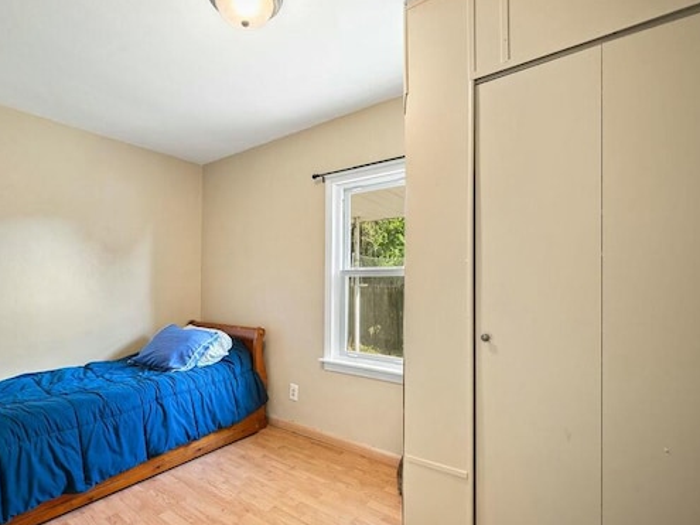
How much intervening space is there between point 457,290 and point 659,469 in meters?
0.77

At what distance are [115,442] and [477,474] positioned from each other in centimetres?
182

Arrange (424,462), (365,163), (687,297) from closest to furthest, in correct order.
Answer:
1. (687,297)
2. (424,462)
3. (365,163)

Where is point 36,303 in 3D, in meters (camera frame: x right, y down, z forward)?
(-2.27, 0.30, 2.25)

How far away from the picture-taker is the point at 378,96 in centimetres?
238

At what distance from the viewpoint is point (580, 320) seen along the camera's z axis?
1247 millimetres

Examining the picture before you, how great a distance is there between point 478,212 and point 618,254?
44 centimetres

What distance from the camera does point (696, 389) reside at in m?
1.11

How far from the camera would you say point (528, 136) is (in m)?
1.35

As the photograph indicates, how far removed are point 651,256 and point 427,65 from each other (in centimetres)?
106

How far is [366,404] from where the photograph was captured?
2415mm

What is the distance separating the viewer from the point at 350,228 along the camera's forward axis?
268 centimetres

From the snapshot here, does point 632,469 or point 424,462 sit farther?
point 424,462

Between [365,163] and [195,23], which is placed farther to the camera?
[365,163]

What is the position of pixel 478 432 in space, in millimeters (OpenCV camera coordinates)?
(474, 645, 1365)

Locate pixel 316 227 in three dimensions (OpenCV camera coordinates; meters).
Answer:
(-0.29, -0.27, 2.70)

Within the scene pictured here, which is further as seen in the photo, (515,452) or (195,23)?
(195,23)

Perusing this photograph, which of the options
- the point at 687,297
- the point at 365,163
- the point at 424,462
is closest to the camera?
the point at 687,297

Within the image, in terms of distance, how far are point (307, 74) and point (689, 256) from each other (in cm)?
189

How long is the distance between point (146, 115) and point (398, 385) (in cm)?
259

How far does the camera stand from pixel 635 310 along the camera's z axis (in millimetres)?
1183

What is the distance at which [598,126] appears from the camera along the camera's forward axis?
1.25 metres

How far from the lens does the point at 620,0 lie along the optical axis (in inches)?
48.4
